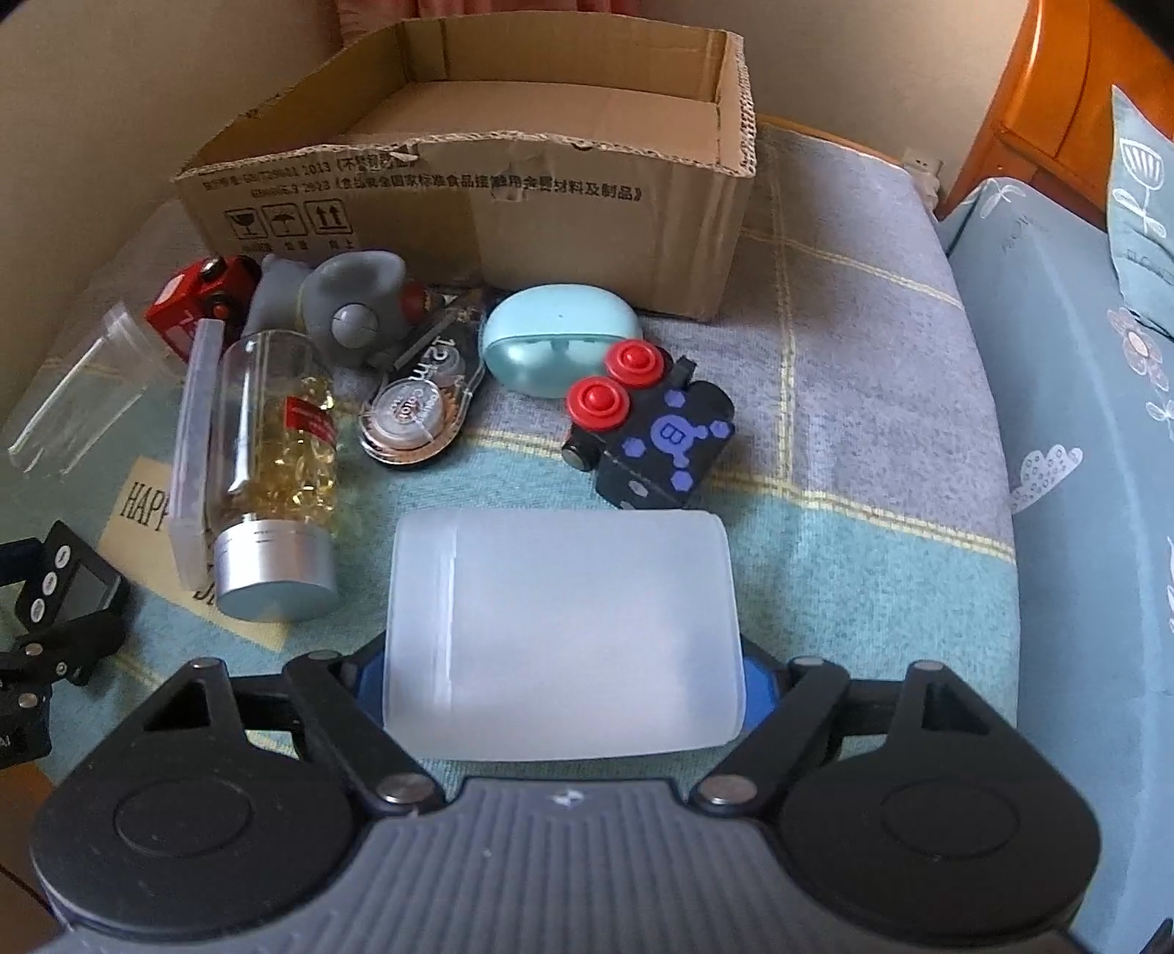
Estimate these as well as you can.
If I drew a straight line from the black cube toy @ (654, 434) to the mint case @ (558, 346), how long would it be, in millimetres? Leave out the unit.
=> 52
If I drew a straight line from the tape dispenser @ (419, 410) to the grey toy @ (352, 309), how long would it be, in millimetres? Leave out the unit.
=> 44
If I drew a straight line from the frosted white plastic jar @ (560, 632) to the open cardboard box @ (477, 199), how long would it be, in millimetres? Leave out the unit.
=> 155
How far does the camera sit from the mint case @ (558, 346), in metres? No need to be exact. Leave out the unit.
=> 0.19
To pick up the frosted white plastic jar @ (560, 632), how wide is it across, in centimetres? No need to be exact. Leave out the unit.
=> 5
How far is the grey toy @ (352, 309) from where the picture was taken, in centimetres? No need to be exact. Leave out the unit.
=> 17
